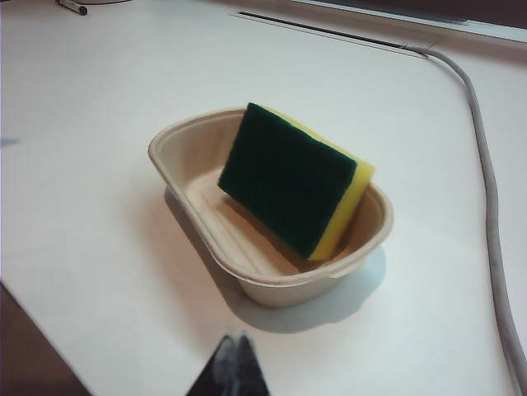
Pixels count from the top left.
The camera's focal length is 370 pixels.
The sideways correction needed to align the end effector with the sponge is 2 centimeters right.
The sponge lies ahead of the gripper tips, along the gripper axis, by 14 centimeters.
